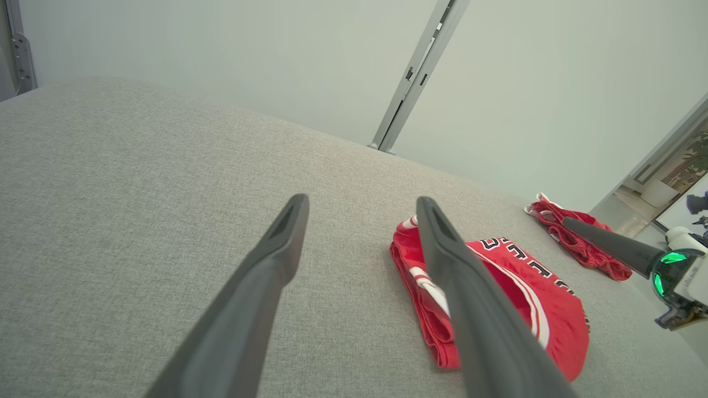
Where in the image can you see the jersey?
(531, 298)

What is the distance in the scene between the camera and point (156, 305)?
0.18 meters

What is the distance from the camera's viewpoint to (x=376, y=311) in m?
0.24

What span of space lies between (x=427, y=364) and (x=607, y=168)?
4.257 ft

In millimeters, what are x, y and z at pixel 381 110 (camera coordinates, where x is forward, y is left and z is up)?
(849, -87, 250)

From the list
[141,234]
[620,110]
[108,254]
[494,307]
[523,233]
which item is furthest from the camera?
[620,110]

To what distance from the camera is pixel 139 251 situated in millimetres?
199

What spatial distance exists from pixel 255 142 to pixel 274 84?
0.47m

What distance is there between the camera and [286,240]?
0.08 metres

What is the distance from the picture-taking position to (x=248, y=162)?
0.33 meters

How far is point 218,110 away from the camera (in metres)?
0.42

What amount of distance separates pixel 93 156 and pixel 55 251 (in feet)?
0.38

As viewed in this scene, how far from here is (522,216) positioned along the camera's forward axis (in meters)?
0.54

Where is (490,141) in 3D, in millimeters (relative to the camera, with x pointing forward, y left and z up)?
(948, -481, 171)

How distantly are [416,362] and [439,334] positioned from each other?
0.03 metres

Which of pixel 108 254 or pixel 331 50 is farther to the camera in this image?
pixel 331 50

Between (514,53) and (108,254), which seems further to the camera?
(514,53)

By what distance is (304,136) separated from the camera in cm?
45.4
